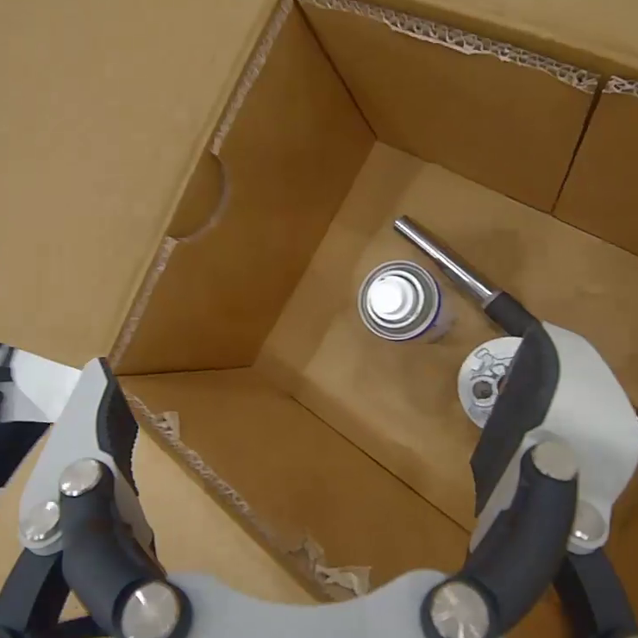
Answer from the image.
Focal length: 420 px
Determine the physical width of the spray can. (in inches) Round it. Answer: 2
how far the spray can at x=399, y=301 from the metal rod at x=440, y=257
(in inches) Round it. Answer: 4
